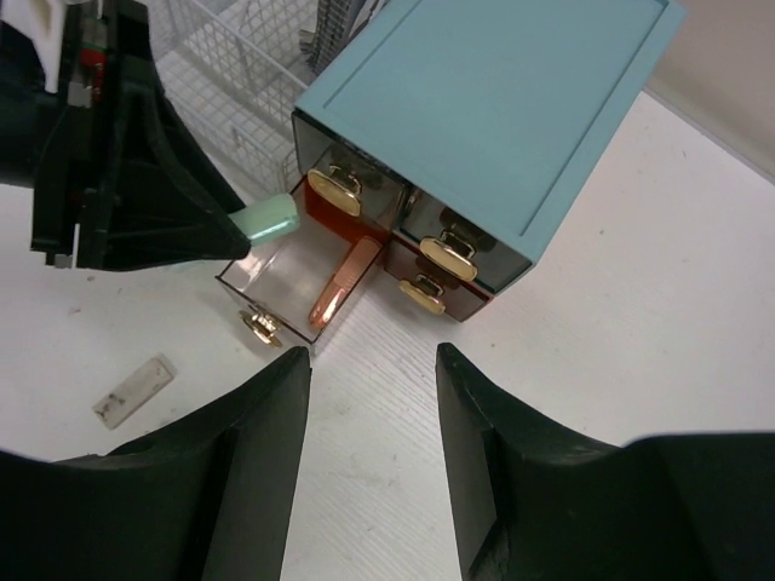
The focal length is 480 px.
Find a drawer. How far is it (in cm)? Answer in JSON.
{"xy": [426, 283], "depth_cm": 35.6}
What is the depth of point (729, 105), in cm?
47.4
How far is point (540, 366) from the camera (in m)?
0.397
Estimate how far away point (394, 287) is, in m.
0.401
